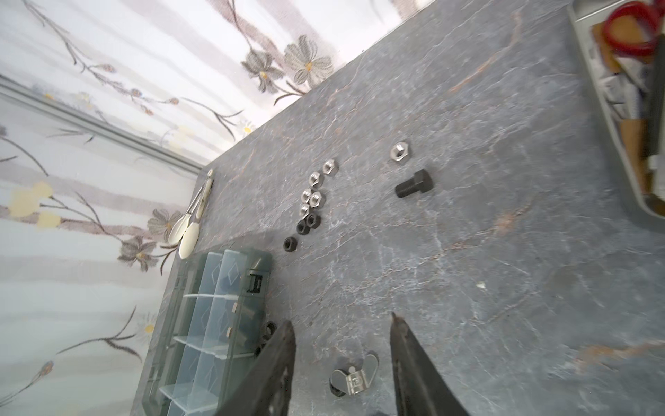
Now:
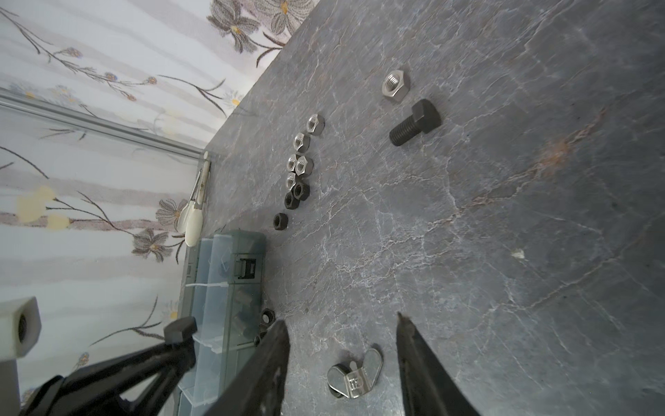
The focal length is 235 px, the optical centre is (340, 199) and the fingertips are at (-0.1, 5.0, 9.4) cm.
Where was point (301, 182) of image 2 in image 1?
[313, 213]
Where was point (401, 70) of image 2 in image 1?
[406, 143]
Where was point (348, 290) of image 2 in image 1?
[352, 307]
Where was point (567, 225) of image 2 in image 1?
[511, 268]
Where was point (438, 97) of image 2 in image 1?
[431, 168]
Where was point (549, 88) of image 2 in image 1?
[503, 178]
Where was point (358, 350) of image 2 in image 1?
[358, 357]
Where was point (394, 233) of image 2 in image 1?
[393, 263]
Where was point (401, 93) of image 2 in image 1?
[405, 159]
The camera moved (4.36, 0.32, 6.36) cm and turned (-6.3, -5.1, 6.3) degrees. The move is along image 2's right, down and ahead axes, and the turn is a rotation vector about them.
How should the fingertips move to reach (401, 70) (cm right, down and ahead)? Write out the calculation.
Same point in image 1: (406, 143)
Lens distortion: small, but non-square pixels can throw off triangulation
Estimated depth ≈ 21.8 cm
Right of the camera ≈ 5.6 cm
Down from the camera ≈ -11.2 cm
From the fingertips = (right, down, depth) - fingertips = (5.6, -11.2, 21.8) - (-0.1, 5.0, 9.4) = (5.7, -16.2, 12.4) cm
Between the fingers? no
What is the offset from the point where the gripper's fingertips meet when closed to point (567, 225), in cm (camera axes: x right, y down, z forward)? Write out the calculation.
Same point in image 1: (511, 268)
Lens distortion: small, but non-square pixels can throw off triangulation
Estimated depth ≈ 13.0 cm
Right of the camera = (x - centre x) × depth / focal length = (567 - 340) × 13.0 / 235 = 12.6 cm
Down from the camera = (y - centre y) × depth / focal length = (225 - 199) × 13.0 / 235 = 1.4 cm
From the fingertips = (right, down, depth) - fingertips = (12.6, 1.4, 13.0) - (-0.1, 5.0, 9.4) = (12.7, -3.6, 3.6) cm
Between the fingers? no
